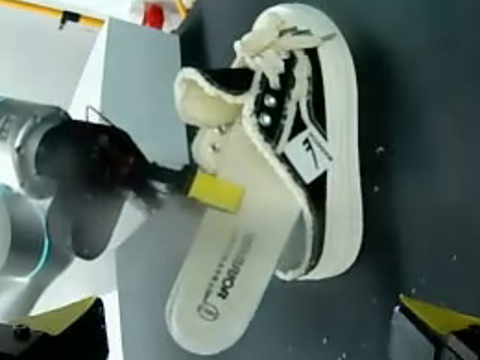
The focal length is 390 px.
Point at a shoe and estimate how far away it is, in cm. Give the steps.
Pixel: (288, 89)
Edges: (234, 49), (361, 228)
Size in the image = sqrt((361 - 234)**2 + (228 - 49)**2) = 219 px
True size ~ 18.5 cm
Distance from the camera = focal length * true size / size in the image = 390 * 18.5 / 219 = 32.9 cm
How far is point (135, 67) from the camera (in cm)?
60.0
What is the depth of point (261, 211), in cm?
29.2
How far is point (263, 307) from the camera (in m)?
0.390
